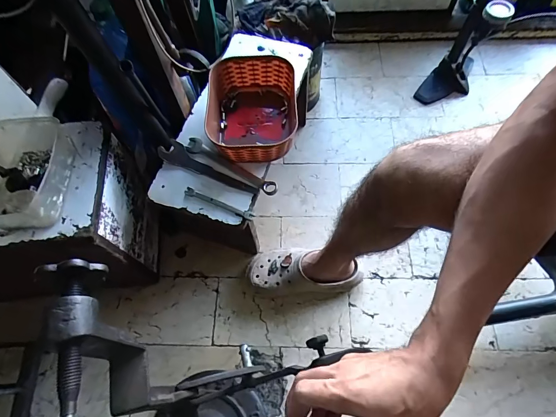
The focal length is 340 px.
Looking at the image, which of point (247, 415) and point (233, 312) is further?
point (233, 312)

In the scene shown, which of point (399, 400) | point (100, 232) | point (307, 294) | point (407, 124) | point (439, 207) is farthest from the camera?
point (407, 124)

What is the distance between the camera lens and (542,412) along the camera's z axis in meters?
0.66

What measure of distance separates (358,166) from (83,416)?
0.83 metres

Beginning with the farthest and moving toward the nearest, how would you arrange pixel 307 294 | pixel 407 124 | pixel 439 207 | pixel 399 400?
pixel 407 124, pixel 307 294, pixel 439 207, pixel 399 400

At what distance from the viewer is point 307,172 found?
0.90 metres

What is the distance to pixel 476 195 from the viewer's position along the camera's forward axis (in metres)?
0.29

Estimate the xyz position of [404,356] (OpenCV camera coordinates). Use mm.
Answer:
(109, 127, 293)

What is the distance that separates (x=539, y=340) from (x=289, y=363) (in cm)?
52.4

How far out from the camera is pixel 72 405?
0.897ft

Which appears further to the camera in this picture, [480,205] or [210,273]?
[210,273]

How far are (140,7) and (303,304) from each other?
24.54 inches

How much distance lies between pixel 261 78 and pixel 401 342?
0.62m

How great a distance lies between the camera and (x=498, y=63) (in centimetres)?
103.1

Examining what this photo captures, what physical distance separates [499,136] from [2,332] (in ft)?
3.22

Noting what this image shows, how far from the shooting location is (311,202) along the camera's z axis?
0.86 m

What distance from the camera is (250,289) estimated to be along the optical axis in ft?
2.54

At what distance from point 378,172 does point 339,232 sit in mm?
201

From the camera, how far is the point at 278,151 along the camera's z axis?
611mm

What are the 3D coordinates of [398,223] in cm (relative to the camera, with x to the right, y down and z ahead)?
(13.9, 1.7, 39.1)

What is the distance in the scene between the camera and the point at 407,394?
0.27 metres

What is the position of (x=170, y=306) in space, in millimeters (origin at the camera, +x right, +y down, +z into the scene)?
(-242, 222, 768)

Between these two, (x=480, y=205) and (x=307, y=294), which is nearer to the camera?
(x=480, y=205)
